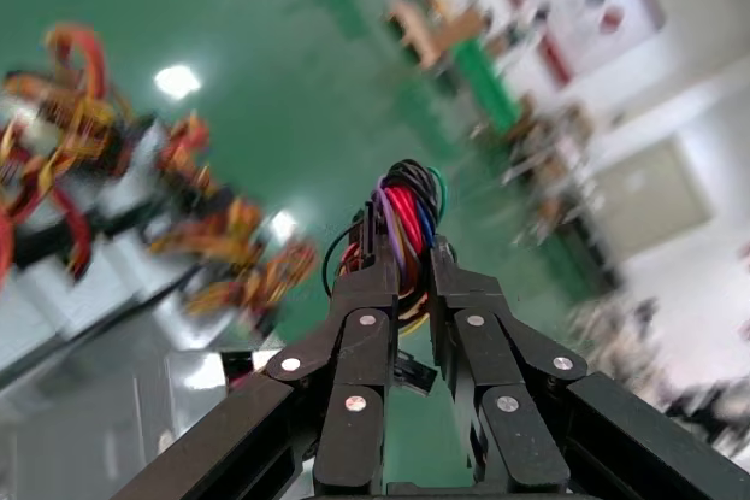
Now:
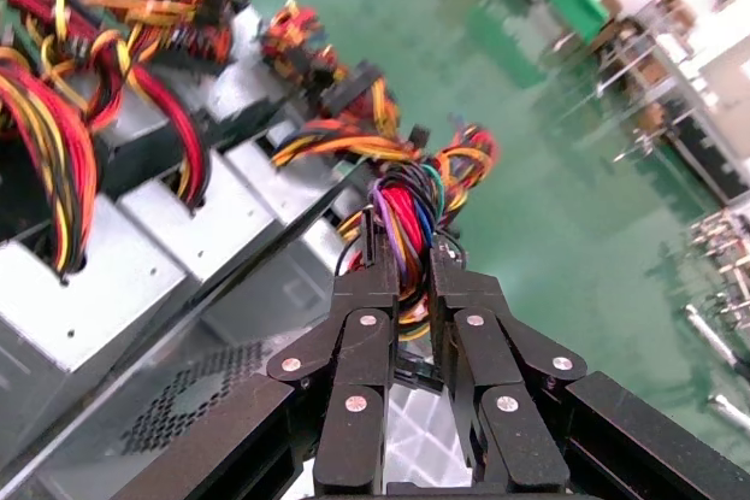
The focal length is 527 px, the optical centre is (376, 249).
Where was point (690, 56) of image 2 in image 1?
[583, 163]
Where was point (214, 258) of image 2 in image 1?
[85, 318]
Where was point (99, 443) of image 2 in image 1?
out of view
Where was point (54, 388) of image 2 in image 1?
out of view
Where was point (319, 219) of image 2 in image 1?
[174, 295]
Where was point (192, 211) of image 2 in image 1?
[74, 283]
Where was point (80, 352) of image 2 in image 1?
out of view
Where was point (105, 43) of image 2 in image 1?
[32, 168]
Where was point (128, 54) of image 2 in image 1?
[47, 177]
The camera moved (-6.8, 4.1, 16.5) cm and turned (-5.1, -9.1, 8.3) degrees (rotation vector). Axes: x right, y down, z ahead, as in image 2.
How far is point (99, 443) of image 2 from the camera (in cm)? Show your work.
In image 1: out of view, so can't triangulate
Depth: about 33.8 cm
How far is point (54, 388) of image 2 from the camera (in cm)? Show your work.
In image 1: out of view, so can't triangulate
Depth: about 23.2 cm
